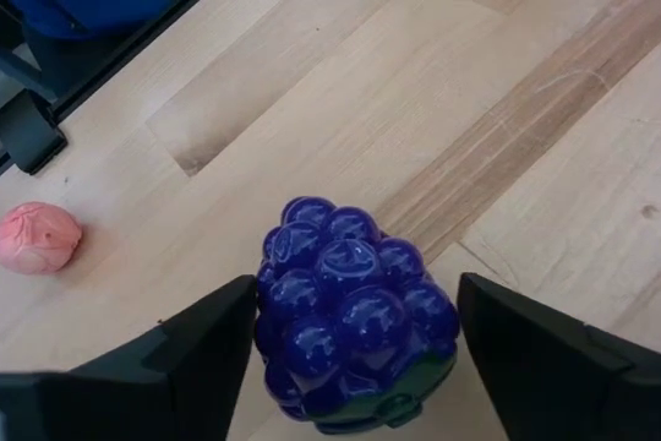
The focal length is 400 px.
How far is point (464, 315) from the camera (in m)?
0.101
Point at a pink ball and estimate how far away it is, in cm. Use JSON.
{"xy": [39, 230], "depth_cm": 15.0}
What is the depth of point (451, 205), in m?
0.126
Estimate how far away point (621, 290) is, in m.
0.104
